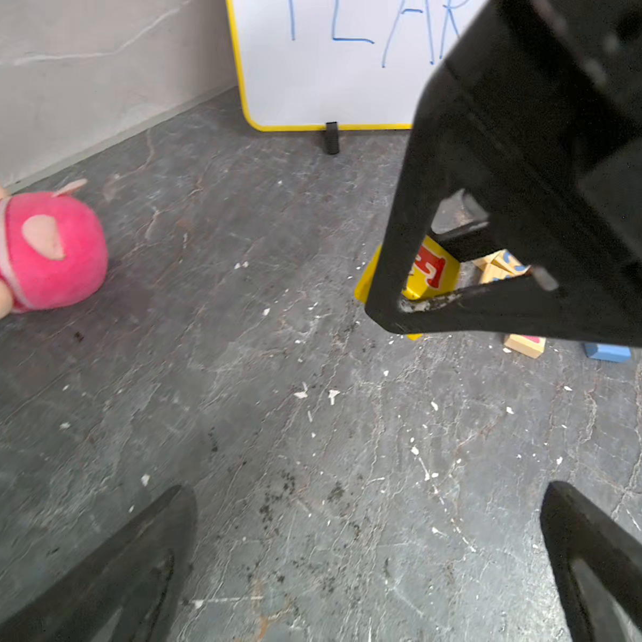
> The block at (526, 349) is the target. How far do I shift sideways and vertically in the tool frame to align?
Shift 13.5 centimetres right and 8.4 centimetres down.
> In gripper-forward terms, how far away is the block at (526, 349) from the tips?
20.0 centimetres or so.
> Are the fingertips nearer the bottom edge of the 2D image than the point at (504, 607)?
No.
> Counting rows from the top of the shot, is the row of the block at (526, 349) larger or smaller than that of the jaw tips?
The row number is smaller for the block at (526, 349).
